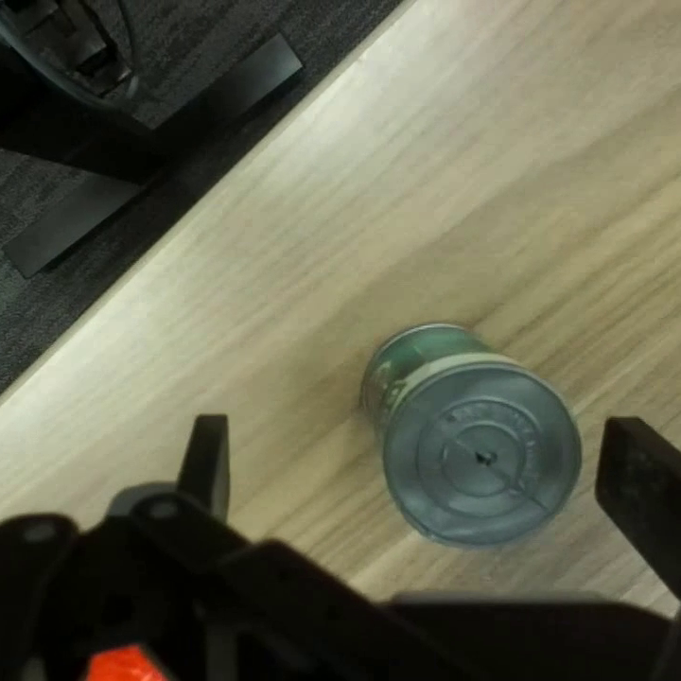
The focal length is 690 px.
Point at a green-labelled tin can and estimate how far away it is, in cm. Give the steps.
Location: (469, 417)
Edges: (383, 458), (564, 402)
Size in pixels = sqrt((564 - 383)^2 + (458 - 402)^2) = 189 px
Real size ≈ 4.3 cm
Depth = focal length * real size / size in pixels = 690 * 4.3 / 189 = 15.7 cm
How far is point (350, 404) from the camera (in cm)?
22.4
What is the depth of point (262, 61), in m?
1.16
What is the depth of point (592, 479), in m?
0.23
